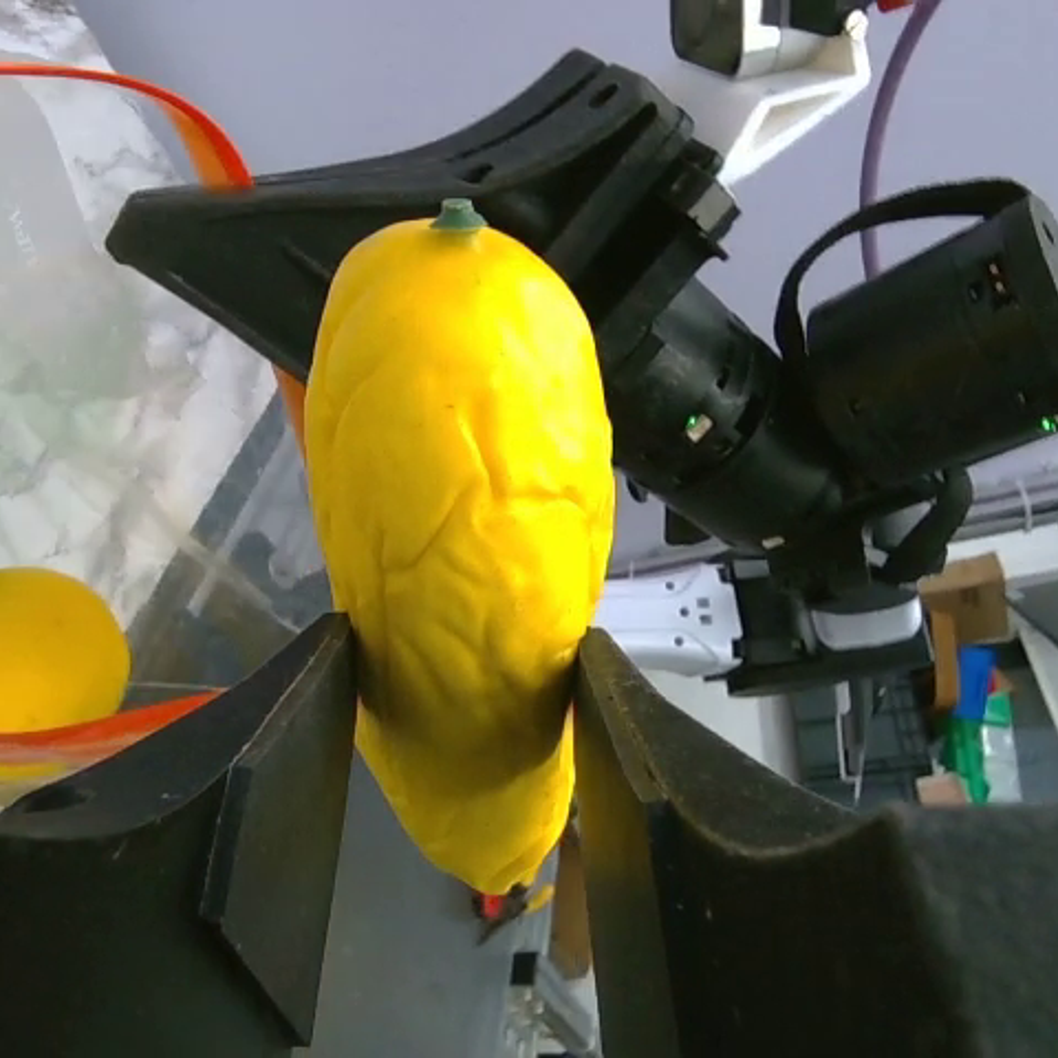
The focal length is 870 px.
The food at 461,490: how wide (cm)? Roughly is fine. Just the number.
4
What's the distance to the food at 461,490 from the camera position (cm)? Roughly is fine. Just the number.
11
